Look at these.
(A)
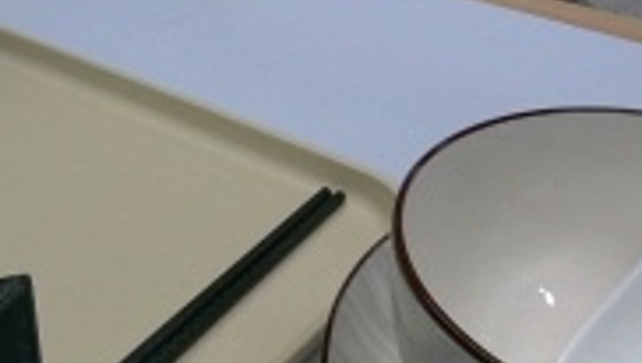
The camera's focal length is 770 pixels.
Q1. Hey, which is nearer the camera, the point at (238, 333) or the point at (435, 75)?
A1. the point at (238, 333)

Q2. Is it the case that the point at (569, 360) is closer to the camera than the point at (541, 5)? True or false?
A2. true

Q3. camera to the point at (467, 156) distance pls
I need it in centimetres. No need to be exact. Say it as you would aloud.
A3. nineteen centimetres

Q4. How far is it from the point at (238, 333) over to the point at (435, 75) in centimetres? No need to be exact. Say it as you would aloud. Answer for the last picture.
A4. twenty centimetres

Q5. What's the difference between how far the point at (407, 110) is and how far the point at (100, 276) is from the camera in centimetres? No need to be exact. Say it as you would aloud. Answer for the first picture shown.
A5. eleven centimetres

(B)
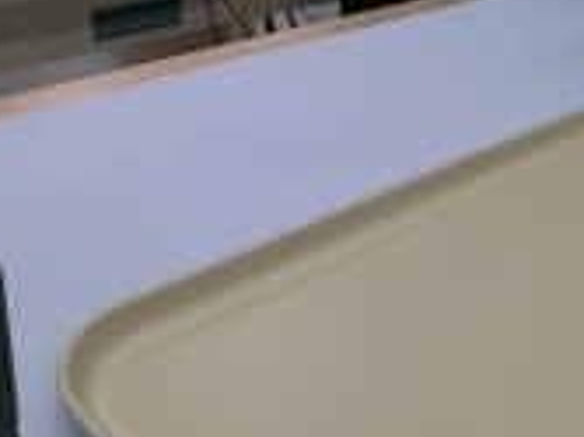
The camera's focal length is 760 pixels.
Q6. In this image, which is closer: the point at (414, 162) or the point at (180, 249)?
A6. the point at (180, 249)

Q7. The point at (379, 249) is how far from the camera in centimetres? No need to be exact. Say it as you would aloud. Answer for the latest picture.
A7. twenty-nine centimetres

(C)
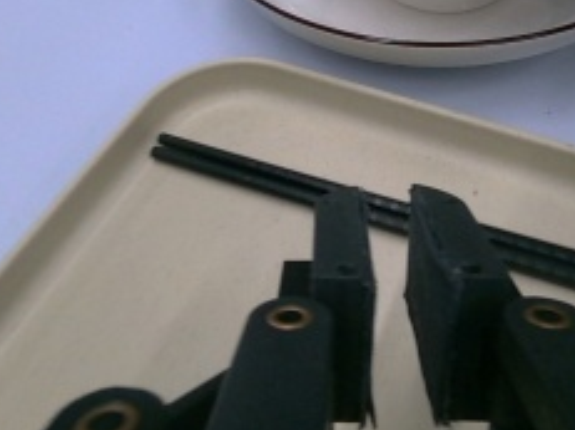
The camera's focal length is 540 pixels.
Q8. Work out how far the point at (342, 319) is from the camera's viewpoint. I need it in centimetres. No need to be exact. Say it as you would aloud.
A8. eight centimetres

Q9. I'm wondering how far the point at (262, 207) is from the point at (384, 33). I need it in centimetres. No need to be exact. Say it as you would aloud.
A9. eight centimetres

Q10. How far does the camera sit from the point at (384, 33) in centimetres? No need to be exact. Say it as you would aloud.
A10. twenty centimetres

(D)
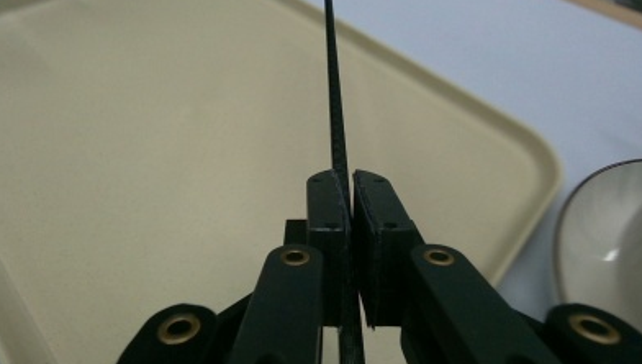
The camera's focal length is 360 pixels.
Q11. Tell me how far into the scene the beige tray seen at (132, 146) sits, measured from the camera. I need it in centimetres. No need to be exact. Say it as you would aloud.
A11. twenty centimetres

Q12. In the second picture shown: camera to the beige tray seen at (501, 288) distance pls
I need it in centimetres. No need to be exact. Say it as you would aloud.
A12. twenty-seven centimetres

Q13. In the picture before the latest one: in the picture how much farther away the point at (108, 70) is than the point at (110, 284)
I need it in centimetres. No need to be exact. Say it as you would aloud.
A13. five centimetres

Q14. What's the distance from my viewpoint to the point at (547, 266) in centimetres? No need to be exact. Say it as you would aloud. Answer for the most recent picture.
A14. eighteen centimetres

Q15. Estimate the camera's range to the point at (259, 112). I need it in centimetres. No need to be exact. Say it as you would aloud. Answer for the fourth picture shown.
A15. twenty-two centimetres

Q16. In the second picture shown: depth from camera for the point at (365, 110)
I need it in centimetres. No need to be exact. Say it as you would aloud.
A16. forty-three centimetres

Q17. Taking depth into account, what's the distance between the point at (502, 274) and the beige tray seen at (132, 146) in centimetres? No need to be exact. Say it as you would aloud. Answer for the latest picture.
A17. twenty centimetres

